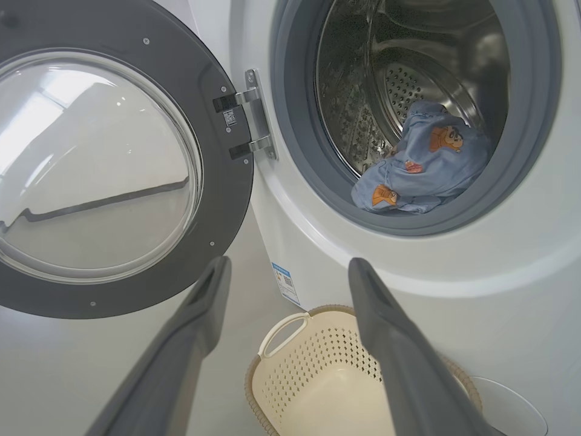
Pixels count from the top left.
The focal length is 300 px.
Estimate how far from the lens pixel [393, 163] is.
approx. 41.8 cm
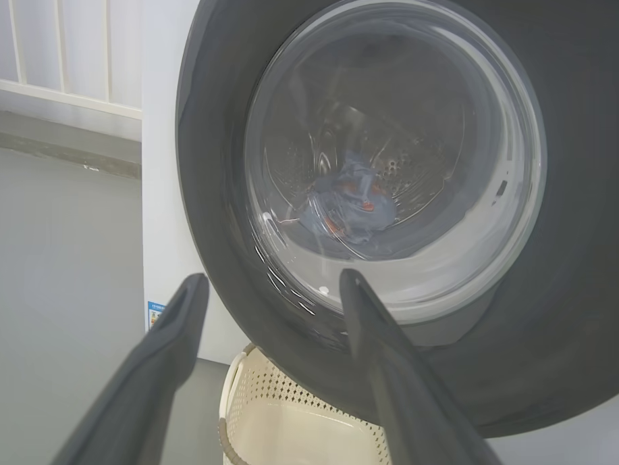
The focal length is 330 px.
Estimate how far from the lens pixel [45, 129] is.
approx. 115.5 cm
